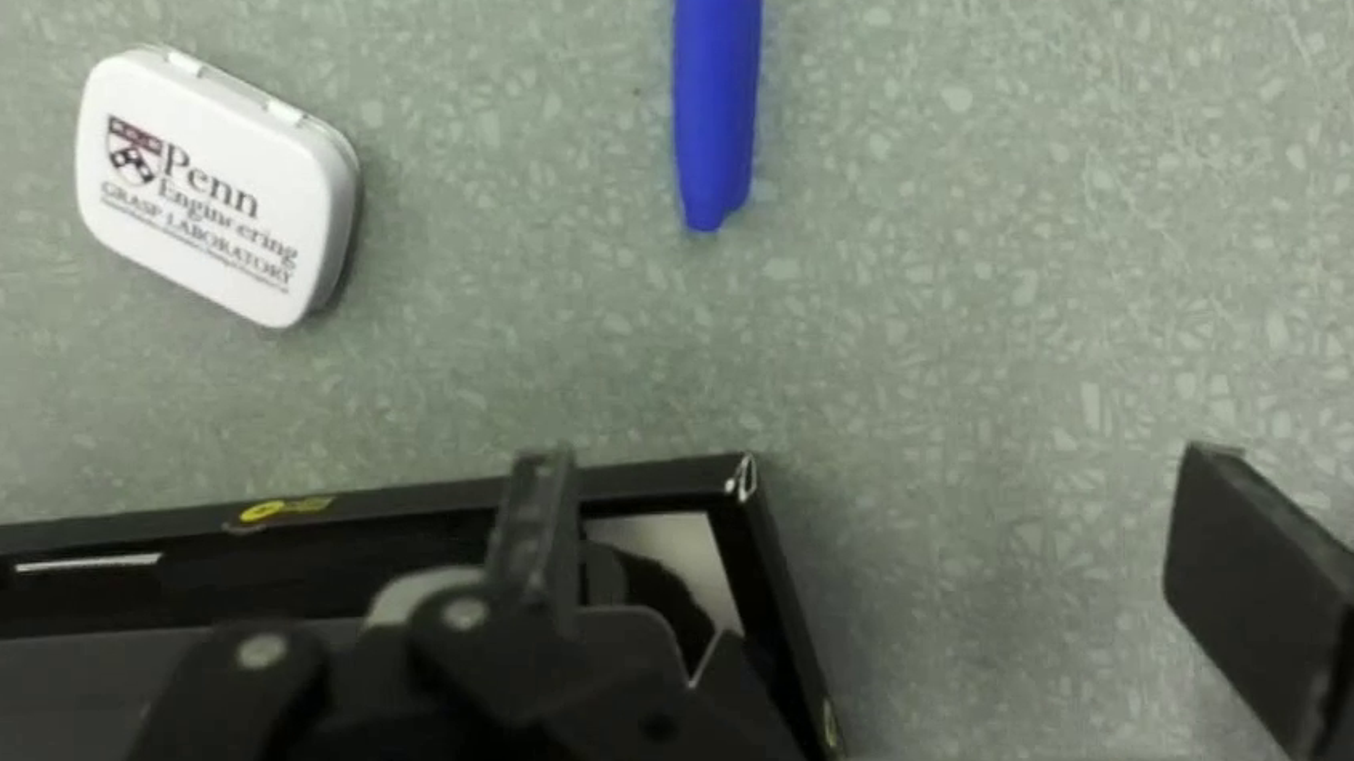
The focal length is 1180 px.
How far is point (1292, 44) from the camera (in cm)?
18.7
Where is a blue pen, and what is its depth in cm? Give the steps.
Position in the image: (720, 5)
Edges: (674, 0), (761, 2)
Span in pixels = √((761 − 674)² + (2 − 0)²) = 87 px
Real span ≈ 1.5 cm
Depth = focal length × real span ÷ span in pixels = 1180 × 1.5 ÷ 87 = 20.3 cm
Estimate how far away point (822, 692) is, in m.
0.28
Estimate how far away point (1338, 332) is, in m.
0.21
